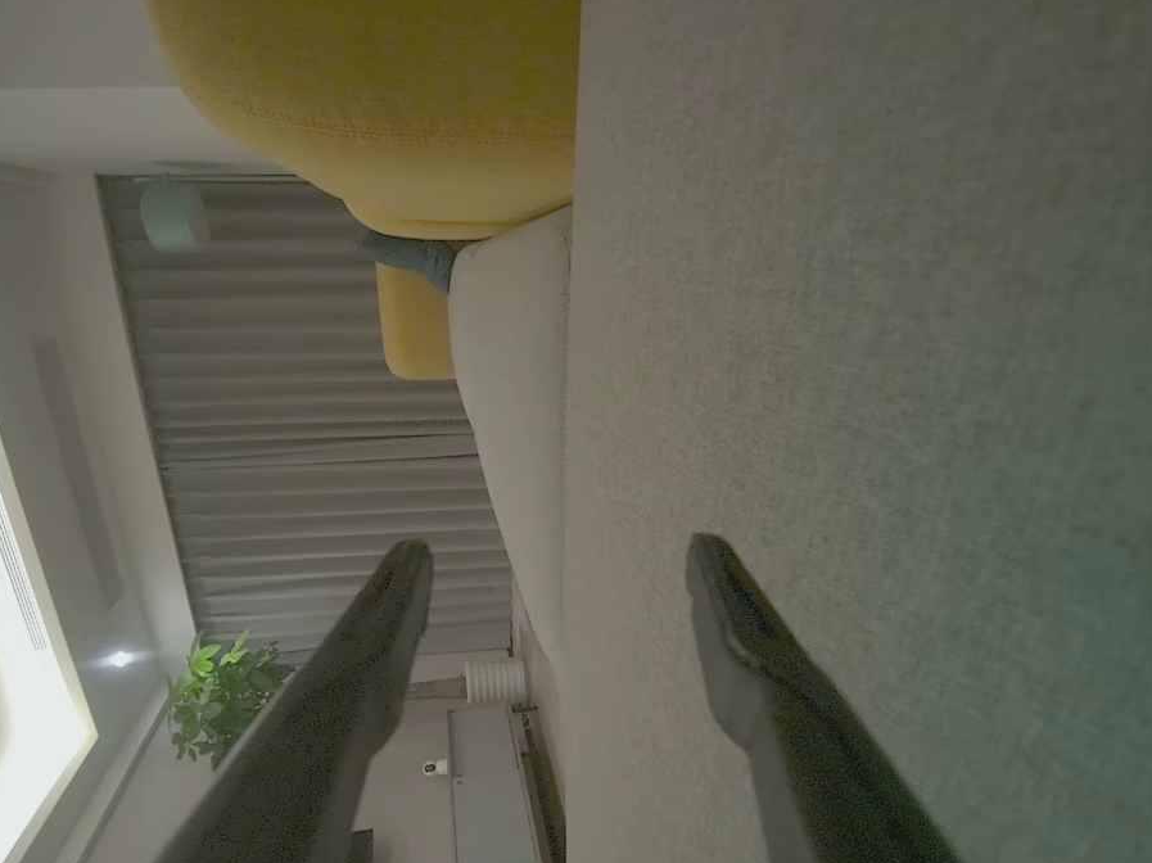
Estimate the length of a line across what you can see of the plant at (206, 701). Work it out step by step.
True span ~ 61.6 cm
Opposite edges: (174, 744), (247, 650)
Span in pixels = sqrt((247 - 174)**2 + (744 - 650)**2) = 119 px
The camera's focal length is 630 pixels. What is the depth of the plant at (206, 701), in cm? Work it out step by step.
Distance from the camera = focal length * true span / span in pixels = 630 * 61.6 / 119 = 326.1 cm
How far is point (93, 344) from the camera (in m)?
3.339
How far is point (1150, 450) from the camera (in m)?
0.084
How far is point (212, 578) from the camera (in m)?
4.023
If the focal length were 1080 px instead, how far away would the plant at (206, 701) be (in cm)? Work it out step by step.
Distance from the camera = focal length * true span / span in pixels = 1080 * 61.6 / 119 = 559.1 cm
